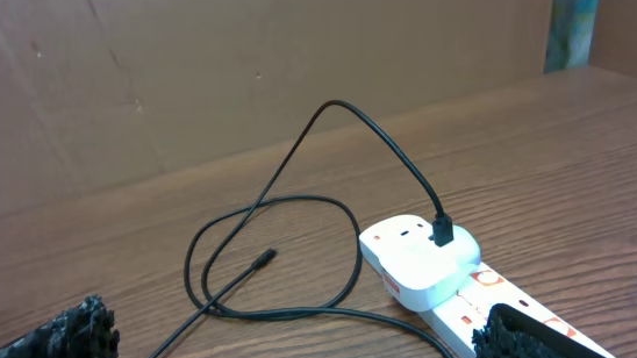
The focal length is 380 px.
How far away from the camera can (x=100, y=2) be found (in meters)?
0.506

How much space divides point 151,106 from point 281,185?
0.251m

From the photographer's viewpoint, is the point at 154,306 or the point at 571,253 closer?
the point at 571,253

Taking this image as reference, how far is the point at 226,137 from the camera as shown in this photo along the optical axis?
0.616 meters

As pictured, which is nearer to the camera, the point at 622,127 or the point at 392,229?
the point at 392,229

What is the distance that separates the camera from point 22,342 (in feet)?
0.220

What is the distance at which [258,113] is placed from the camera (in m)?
0.608

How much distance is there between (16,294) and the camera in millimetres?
416

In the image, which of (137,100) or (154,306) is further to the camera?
(137,100)

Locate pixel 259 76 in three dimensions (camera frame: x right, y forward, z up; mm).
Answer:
(-92, 583, 159)

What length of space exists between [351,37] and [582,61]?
0.408 meters

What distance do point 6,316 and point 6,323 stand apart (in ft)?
0.048

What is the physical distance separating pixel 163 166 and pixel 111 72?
0.535 feet

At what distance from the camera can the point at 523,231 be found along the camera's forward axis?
347 millimetres

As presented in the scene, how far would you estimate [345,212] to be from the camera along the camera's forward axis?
1.397 ft

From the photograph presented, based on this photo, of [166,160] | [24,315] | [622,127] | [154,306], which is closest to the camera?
[154,306]

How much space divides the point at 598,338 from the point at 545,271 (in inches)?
2.45

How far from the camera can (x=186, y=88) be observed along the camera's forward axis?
0.572 m

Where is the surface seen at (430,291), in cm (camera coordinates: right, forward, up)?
(7.5, 25.6, -7.6)

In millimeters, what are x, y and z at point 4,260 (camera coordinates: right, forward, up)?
(-422, 484, -110)

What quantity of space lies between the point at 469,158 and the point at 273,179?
0.245m

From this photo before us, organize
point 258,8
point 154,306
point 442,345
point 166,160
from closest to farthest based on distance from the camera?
point 442,345
point 154,306
point 258,8
point 166,160

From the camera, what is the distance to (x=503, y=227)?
1.173 feet
